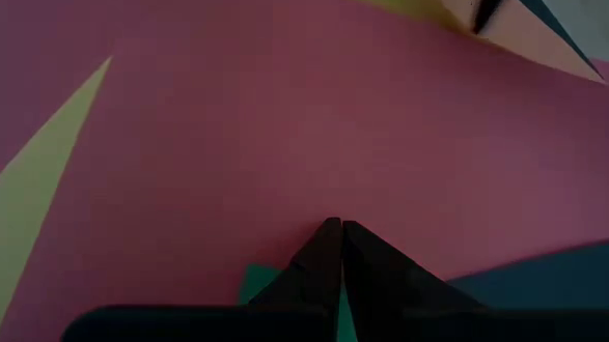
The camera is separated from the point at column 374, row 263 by 7 cm.
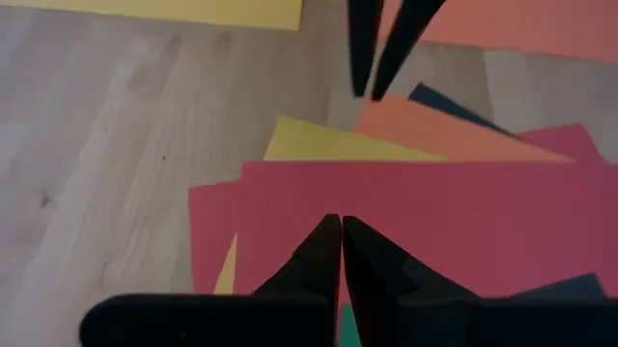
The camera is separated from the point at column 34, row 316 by 18 cm.
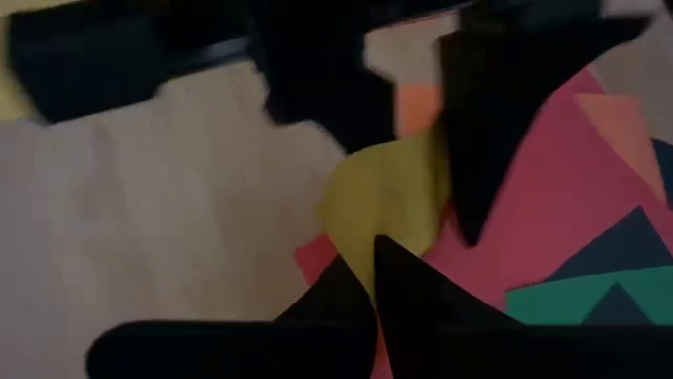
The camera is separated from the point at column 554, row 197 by 27 cm.
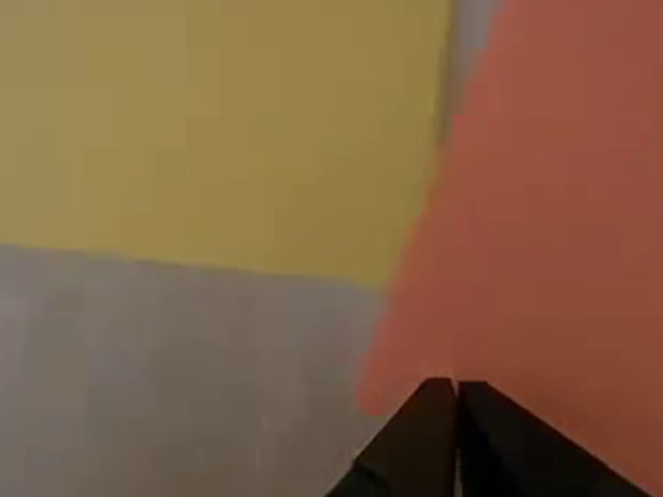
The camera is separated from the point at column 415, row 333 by 11 cm.
